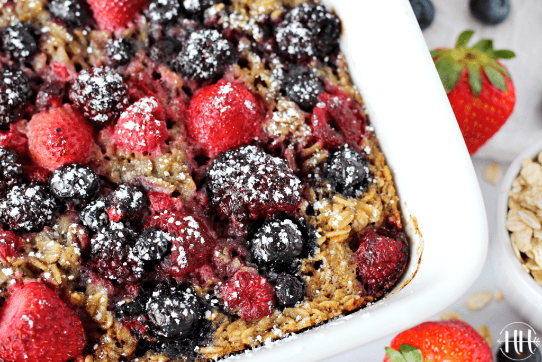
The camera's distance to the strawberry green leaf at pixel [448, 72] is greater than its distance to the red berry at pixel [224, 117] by 36 mm.
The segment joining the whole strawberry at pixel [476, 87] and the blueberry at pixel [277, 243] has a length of 94 mm.
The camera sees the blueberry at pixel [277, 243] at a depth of 200 mm.
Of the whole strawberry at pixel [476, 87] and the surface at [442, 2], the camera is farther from the surface at [442, 2].
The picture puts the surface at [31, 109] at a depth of 214 mm.
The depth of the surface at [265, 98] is 224 mm.
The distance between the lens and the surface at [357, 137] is 225 mm.
